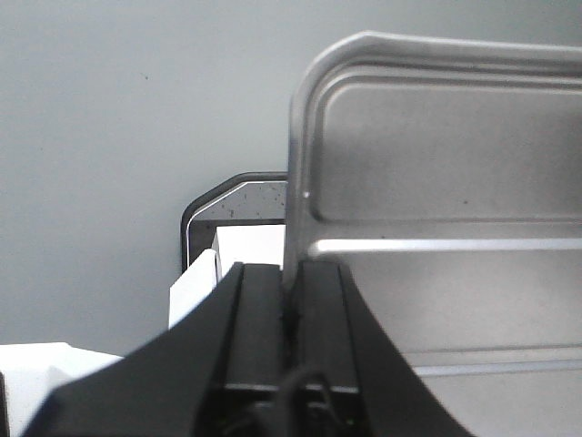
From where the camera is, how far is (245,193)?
873 millimetres

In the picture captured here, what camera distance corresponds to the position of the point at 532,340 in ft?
0.492

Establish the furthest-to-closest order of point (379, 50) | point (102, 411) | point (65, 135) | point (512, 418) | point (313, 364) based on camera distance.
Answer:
point (65, 135)
point (512, 418)
point (379, 50)
point (313, 364)
point (102, 411)

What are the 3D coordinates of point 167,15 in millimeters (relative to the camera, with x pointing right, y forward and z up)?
(-242, 965, 390)

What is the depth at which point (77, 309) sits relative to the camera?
1.023 m

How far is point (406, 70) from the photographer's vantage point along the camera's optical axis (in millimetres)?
123

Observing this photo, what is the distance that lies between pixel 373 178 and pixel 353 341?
5.8 centimetres

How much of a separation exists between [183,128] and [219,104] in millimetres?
88

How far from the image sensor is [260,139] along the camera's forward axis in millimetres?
923

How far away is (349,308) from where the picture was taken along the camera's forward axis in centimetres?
10.0

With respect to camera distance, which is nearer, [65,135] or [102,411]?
[102,411]

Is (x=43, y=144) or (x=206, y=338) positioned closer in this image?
(x=206, y=338)

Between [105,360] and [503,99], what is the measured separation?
0.473 metres

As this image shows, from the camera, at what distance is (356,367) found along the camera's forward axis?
0.258 ft

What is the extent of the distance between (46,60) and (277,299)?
3.049 feet

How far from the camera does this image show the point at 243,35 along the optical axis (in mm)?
1040

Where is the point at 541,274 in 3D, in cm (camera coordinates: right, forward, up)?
(8.6, 15.0, -2.5)

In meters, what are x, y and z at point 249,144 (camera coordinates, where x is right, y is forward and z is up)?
(-0.065, 0.925, 0.112)

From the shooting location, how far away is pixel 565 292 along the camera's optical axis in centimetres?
15.7

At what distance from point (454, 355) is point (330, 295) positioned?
2.60 inches

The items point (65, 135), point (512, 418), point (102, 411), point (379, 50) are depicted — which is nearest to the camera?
point (102, 411)

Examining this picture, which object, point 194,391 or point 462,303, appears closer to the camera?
point 194,391

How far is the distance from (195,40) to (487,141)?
0.936 m
